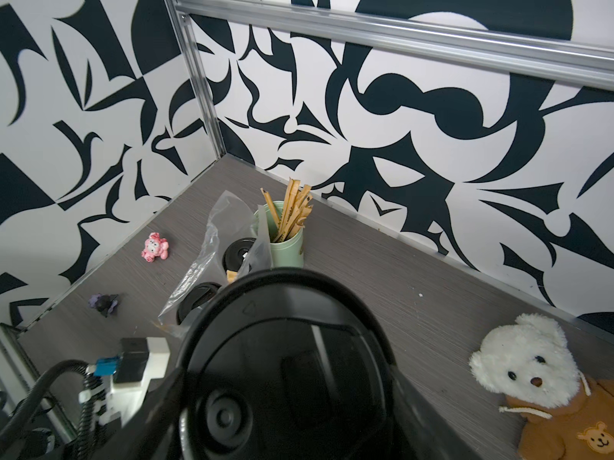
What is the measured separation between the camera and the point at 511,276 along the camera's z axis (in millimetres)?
612

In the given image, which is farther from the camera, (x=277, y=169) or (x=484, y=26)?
(x=277, y=169)

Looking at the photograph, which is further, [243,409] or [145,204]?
[145,204]

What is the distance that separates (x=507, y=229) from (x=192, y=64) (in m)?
0.852

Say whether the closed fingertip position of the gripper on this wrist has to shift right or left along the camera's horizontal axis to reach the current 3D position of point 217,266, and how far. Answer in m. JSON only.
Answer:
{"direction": "left", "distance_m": 0.139}

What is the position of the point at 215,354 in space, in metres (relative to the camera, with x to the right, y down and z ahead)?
(-0.031, 0.039, 0.084)

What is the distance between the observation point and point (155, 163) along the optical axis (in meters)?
0.731

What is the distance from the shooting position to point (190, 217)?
0.729 metres

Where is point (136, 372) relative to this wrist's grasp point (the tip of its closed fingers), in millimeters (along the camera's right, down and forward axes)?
(-159, 78, 142)

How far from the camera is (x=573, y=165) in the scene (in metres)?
0.432

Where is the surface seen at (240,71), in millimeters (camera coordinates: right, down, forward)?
(-173, -381, 654)

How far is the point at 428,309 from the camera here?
0.582 m

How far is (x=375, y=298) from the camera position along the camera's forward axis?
1.958ft

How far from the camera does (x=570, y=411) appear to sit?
16.19 inches

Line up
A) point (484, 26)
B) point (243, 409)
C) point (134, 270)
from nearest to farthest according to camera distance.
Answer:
point (243, 409) → point (484, 26) → point (134, 270)

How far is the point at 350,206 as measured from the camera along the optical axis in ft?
2.482

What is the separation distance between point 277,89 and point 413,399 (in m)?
0.674

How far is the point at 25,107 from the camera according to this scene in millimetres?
453

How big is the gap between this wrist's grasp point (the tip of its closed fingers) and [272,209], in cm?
46.2

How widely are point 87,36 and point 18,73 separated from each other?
0.144m

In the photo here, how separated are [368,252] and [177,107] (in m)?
0.656

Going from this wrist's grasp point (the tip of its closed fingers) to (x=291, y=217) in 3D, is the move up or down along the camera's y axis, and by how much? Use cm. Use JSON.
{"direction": "up", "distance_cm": 7.3}

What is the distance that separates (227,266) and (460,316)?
495 millimetres

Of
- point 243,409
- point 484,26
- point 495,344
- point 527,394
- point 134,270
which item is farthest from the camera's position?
point 134,270

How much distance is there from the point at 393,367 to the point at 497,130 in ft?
1.645

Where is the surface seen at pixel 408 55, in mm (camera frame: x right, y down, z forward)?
(167, -273, 447)
